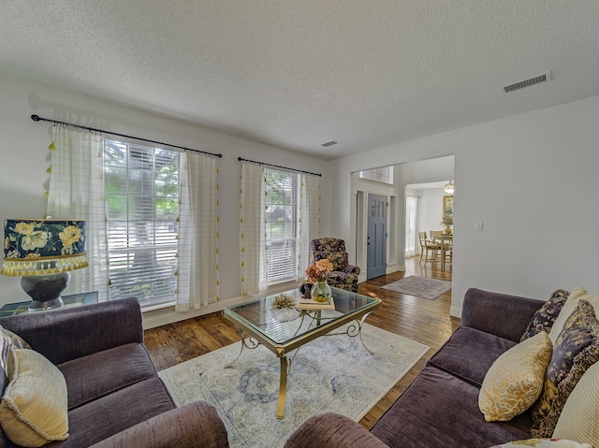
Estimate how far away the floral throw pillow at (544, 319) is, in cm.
140.8
